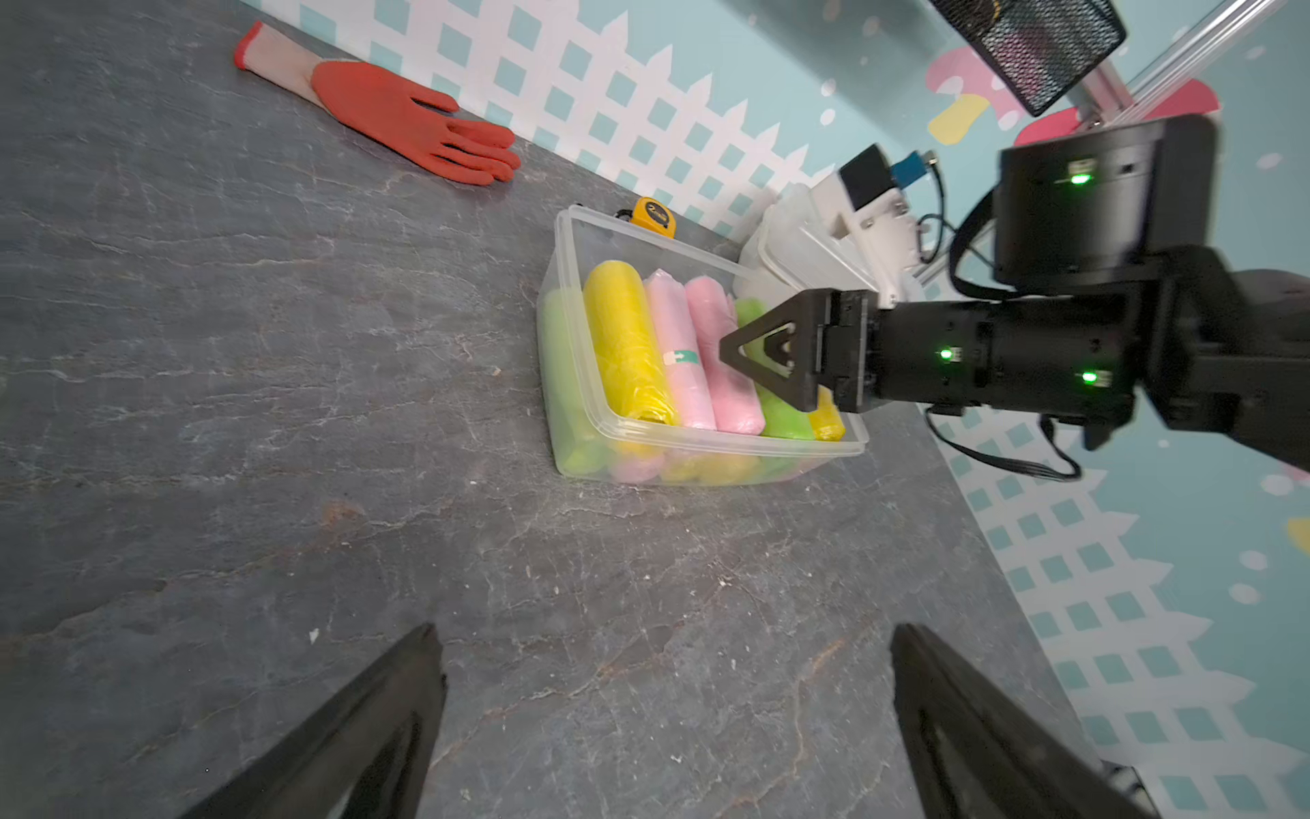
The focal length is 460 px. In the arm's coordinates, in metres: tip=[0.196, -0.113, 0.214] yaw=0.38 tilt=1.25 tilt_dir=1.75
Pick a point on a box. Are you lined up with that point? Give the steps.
Box: at (567, 284)
Going straight down, the gripper lands at: (448, 753)
Offset right in the image ~ -0.012 m, ignoring height (the point only appears right of the landing spot because of the viewpoint)
Offset up in the image ~ 0.240 m
Image right, in the arm's axes = (cos(yaw), sin(yaw)) = (cos(0.38), sin(0.38)) = (0.929, 0.371)
Image up, in the arm's axes = (-sin(yaw), cos(yaw)) = (-0.371, 0.929)
Move = offset right * image right + offset up * image up = -0.012 * (0.929, 0.371) + 0.240 * (-0.371, 0.929) = (-0.100, 0.219) m
New position = tip + move = (0.196, -0.113) + (-0.100, 0.219) = (0.096, 0.106) m
Distance to move = sqrt((-0.100)**2 + 0.219**2) = 0.241 m
Lined up (within 0.02 m)? 0.241 >= 0.02, so no
